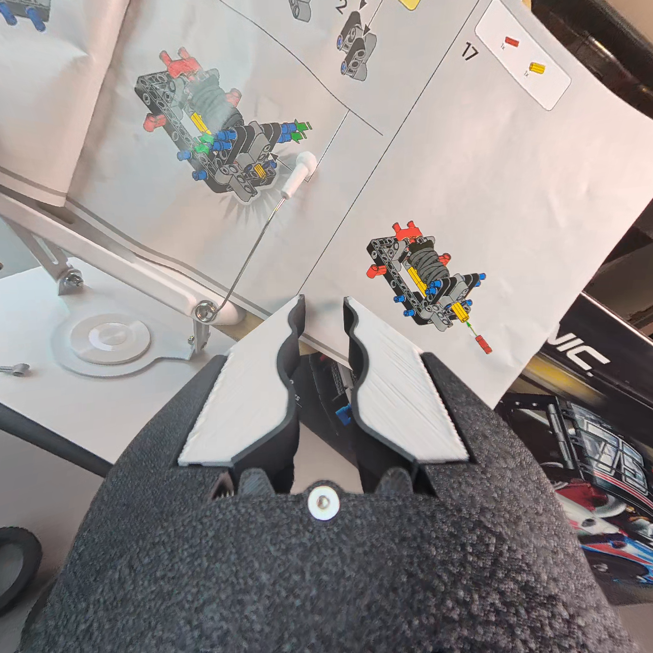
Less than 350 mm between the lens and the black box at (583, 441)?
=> yes
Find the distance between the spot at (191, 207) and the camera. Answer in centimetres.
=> 13.0 cm
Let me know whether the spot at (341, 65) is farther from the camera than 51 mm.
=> yes
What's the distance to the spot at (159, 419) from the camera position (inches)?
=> 2.8 in
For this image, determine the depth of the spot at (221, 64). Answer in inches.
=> 4.6 in
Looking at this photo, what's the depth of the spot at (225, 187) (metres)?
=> 0.129 m
